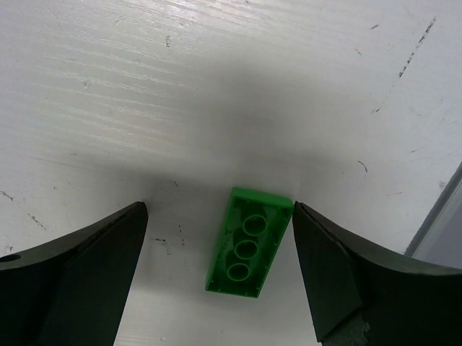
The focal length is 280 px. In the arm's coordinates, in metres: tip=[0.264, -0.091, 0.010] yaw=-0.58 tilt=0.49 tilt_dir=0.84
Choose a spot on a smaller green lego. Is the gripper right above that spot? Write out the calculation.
Smaller green lego: at (257, 218)
Going straight down, the gripper lands at: (219, 208)
Error right in the image: about 0.019 m
Error up in the image: about -0.003 m
Image right, in the arm's axes = (cos(yaw), sin(yaw)) = (cos(-0.58), sin(-0.58)) = (0.836, -0.548)
Image up, in the arm's axes = (-sin(yaw), cos(yaw)) = (0.548, 0.836)
Move = error right * image right + error up * image up = 0.019 * (0.836, -0.548) + (-0.003) * (0.548, 0.836) = (0.014, -0.013) m
Goal = tip + move = (0.264, -0.091) + (0.014, -0.013) = (0.278, -0.104) m
Distance to move = sqrt(0.014^2 + (-0.013)^2) = 0.019 m
Lined up (within 0.02 m)? 0.019 < 0.02, so yes
